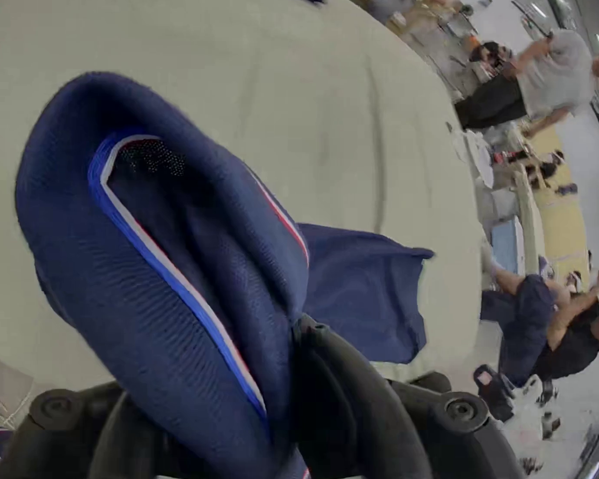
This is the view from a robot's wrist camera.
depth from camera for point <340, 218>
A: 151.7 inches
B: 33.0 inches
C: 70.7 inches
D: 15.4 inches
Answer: D
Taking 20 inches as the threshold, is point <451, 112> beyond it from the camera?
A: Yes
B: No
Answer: A
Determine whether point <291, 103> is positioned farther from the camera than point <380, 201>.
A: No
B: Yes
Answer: A
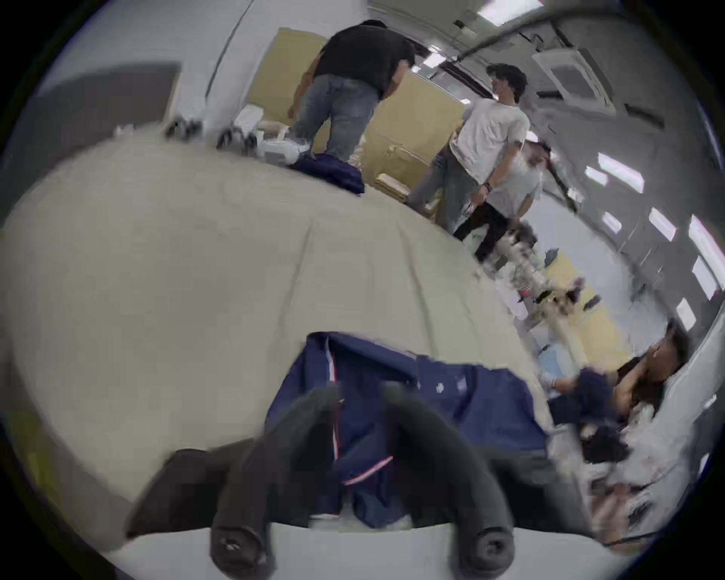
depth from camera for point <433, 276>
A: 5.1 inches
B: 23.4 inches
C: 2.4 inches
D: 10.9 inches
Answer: B
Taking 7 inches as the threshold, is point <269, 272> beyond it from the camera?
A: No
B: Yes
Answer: B
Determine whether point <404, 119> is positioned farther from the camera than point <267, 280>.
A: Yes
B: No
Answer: A
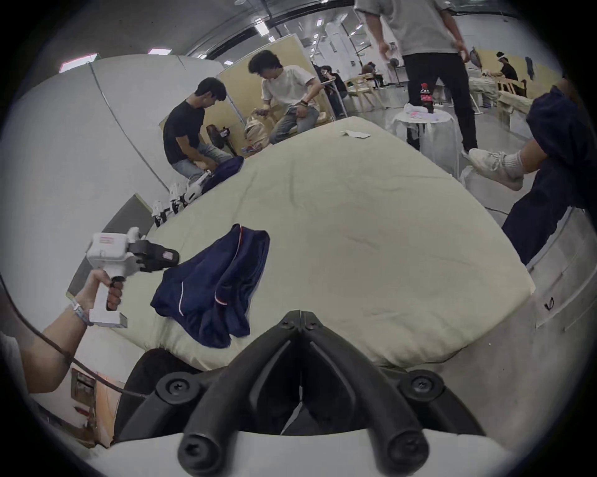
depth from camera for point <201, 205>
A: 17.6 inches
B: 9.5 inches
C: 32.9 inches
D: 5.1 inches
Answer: C
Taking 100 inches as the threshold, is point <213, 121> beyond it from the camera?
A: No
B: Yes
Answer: A
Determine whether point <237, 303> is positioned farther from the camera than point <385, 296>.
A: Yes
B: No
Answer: A
